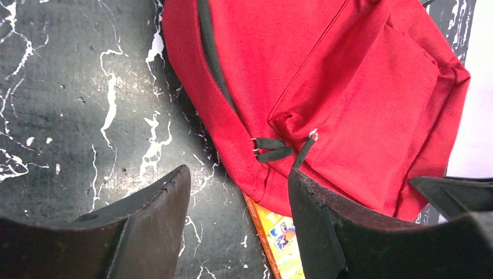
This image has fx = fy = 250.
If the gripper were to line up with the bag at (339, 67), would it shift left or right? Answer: right
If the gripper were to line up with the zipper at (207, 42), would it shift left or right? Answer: left
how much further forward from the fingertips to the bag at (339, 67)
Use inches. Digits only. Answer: 6.7
